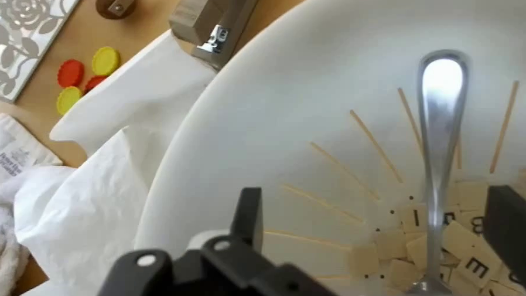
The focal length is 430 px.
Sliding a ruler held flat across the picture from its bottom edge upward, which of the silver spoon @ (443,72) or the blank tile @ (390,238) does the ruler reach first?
The blank tile
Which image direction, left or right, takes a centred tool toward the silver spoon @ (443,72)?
Right
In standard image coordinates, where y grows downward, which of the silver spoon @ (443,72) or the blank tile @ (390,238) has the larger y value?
The blank tile
